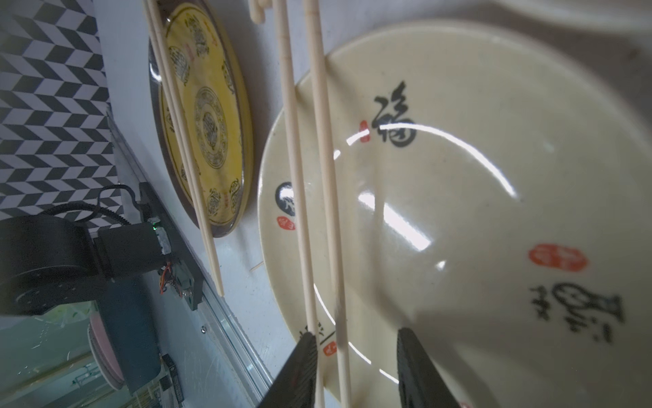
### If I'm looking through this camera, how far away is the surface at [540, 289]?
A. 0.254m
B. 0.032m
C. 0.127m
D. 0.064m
D.

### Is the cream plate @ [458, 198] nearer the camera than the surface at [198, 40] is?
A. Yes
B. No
A.

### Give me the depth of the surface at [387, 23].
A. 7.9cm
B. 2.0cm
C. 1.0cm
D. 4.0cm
A.

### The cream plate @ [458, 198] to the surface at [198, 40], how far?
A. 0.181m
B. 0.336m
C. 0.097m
A.

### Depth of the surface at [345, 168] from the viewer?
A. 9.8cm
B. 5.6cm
A.

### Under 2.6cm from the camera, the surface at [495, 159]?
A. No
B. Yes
A.

